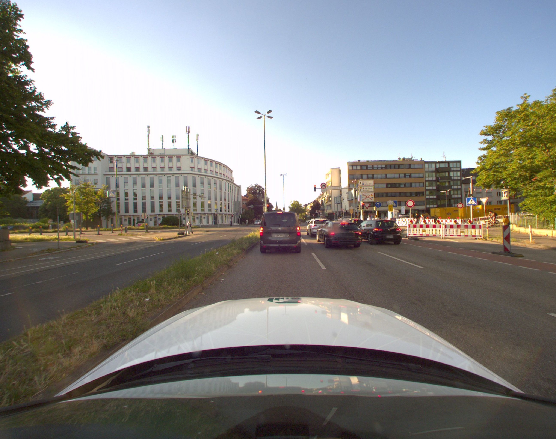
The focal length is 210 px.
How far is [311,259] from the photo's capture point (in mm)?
7748

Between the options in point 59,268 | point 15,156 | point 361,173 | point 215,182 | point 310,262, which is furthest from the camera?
point 215,182

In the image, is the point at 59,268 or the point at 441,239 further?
the point at 441,239

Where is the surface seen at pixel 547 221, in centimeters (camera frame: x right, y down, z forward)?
(1676, 20, 1311)

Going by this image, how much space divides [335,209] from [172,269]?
2676 inches

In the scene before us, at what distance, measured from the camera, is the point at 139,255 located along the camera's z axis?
1007 centimetres

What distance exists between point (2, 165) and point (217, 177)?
5750 centimetres

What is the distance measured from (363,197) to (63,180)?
91.0 feet

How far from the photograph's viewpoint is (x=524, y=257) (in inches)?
297

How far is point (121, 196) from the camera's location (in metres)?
59.8

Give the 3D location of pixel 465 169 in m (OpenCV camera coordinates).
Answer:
(61.77, -16.19, 69.85)

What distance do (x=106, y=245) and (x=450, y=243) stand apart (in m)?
25.2

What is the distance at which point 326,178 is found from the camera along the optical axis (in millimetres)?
76975

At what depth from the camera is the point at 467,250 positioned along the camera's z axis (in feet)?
30.6

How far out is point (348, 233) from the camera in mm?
10103

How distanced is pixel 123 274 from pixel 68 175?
14.3 m

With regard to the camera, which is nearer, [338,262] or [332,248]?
[338,262]

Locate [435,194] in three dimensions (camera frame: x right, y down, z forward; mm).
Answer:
(46726, -7068, 63467)

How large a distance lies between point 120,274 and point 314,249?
7.61 metres

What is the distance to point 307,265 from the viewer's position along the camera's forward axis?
6918mm

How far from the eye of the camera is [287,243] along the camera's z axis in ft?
29.6

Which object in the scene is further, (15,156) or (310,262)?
(15,156)

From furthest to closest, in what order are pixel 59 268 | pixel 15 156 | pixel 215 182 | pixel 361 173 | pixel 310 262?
pixel 215 182, pixel 361 173, pixel 15 156, pixel 59 268, pixel 310 262
